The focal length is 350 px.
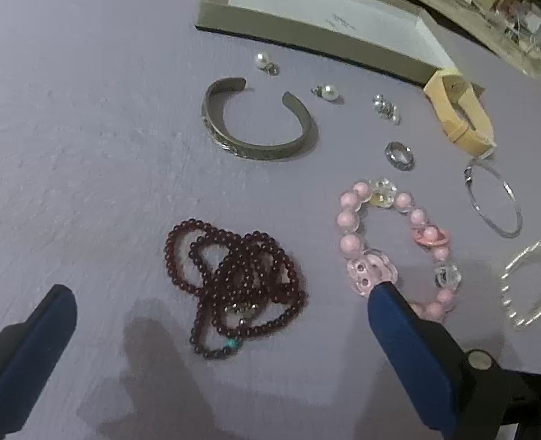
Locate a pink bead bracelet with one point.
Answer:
[395,244]

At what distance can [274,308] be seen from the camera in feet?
0.497

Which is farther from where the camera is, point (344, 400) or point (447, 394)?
point (344, 400)

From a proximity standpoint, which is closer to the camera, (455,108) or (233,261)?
(233,261)

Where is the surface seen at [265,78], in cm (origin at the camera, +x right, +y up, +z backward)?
(-0.2, 10.1, -23.8)

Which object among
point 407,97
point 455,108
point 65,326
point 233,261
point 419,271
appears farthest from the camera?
point 455,108

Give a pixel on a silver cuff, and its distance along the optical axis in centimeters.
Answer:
(259, 125), 20.8 centimeters

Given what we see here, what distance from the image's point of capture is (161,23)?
24.5 cm

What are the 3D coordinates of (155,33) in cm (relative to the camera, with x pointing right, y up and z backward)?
(-8.6, 14.4, -23.5)

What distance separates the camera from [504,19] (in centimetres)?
77.3

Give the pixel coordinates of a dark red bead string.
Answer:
[235,292]

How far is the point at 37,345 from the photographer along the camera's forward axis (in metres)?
0.073

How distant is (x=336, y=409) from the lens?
135 millimetres

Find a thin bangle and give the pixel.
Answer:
[492, 200]

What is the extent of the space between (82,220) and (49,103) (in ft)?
0.289

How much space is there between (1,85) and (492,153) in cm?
40.9

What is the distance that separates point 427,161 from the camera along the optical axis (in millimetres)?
242

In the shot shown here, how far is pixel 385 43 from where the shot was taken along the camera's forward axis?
33.7cm

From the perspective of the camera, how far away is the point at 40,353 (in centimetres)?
7.4

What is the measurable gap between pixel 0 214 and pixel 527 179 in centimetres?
42.7

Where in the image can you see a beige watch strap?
(458, 111)

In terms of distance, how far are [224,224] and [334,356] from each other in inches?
3.16

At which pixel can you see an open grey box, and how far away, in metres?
[312,10], 0.332 metres
